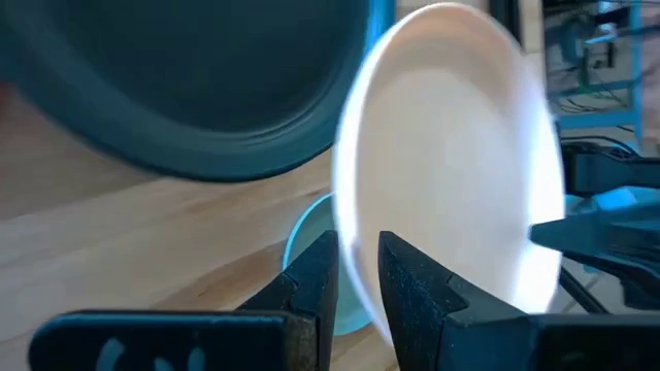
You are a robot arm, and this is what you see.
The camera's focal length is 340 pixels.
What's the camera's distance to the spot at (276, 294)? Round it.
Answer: The camera sees the spot at (276, 294) at a depth of 6 cm.
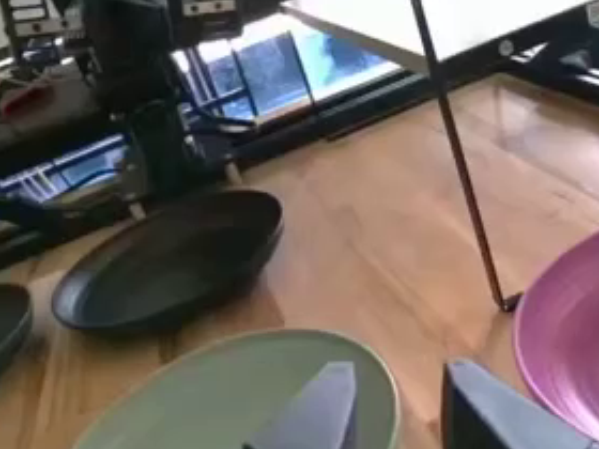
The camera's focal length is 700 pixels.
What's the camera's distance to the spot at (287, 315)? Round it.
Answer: The camera sees the spot at (287, 315) at a depth of 47 cm.
